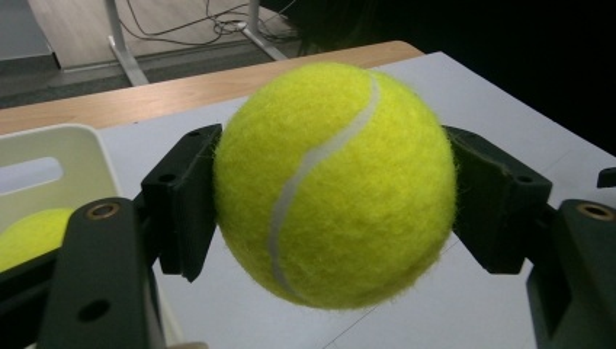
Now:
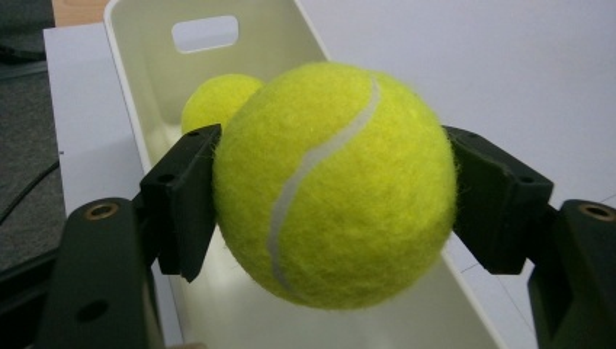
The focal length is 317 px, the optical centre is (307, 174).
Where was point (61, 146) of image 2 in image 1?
out of view
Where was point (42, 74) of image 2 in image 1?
out of view
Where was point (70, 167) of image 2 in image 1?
out of view
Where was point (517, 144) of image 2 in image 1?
hidden
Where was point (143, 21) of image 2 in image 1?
out of view
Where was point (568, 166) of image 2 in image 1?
hidden
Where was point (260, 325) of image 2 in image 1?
out of view
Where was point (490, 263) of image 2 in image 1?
on the gripper
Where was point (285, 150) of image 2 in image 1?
moved
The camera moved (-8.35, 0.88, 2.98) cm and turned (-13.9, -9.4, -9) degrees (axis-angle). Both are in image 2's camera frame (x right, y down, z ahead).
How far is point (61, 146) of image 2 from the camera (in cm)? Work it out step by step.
In image 1: out of view, so can't triangulate
Depth by eye ≈ 22.0 cm
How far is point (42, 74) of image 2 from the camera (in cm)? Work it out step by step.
In image 1: out of view, so can't triangulate
Depth by eye ≈ 105.0 cm
